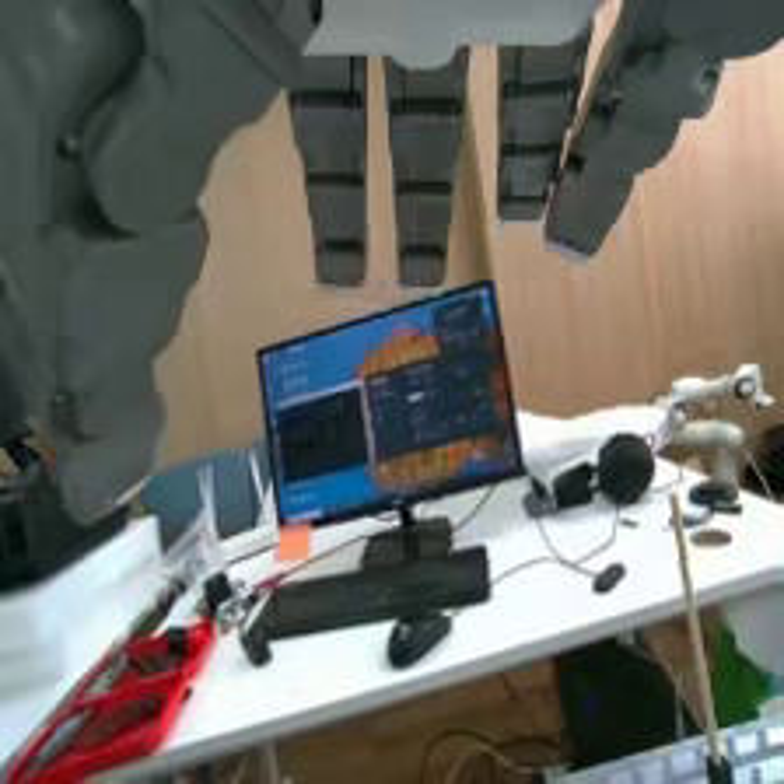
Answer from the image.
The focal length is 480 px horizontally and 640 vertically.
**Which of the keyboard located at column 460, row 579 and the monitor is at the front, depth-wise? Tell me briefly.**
The keyboard is nearer.

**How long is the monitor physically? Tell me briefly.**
Estimated 0.542 meters.

